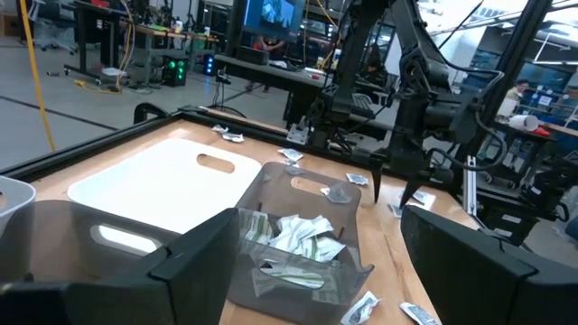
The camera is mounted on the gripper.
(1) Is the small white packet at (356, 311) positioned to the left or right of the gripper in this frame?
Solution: right
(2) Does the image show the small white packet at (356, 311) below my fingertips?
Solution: yes
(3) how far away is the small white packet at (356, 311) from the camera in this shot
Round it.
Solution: 0.30 m
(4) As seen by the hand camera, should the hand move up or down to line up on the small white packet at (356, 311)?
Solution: down
